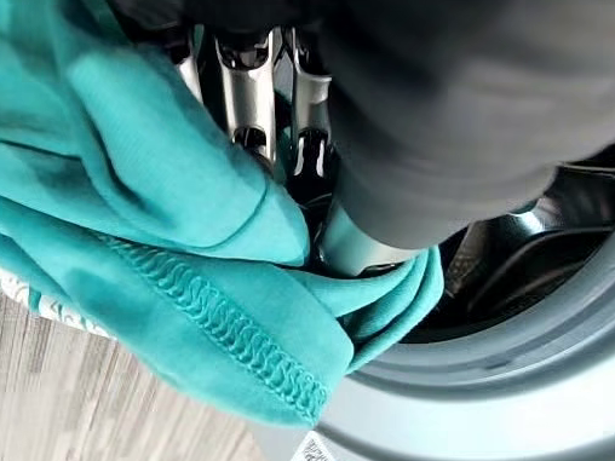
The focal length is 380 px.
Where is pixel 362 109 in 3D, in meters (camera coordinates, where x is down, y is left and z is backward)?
(-0.020, -0.009, -0.063)

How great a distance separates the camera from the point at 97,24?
0.231ft

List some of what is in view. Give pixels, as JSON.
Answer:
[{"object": "grey door seal", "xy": [534, 340]}]

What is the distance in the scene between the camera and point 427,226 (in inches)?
2.99

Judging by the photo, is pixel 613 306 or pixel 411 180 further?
pixel 613 306

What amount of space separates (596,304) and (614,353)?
24 millimetres

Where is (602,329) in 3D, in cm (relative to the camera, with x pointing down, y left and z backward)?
(4.9, -14.4, -18.6)

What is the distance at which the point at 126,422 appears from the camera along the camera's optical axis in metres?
0.916

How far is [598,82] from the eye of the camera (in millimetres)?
51

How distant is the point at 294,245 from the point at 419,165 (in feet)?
0.110

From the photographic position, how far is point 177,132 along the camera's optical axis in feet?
0.236

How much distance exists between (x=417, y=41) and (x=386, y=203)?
30mm

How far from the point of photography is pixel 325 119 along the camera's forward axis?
0.101 meters

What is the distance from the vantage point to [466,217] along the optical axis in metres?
0.072

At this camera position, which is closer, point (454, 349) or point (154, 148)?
point (154, 148)

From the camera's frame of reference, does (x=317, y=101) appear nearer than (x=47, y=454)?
Yes

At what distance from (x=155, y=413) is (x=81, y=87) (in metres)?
1.087

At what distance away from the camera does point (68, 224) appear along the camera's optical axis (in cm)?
7.7
